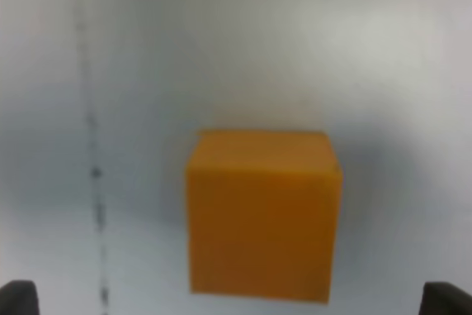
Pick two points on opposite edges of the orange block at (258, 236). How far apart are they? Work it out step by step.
Real span ≈ 5.8 cm
Opposite edges: (254, 296), (267, 130)
Apparent span = √((267 − 254)² + (296 − 130)²) = 167 px
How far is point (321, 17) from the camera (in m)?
0.16
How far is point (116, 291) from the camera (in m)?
0.22
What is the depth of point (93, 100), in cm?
18.2
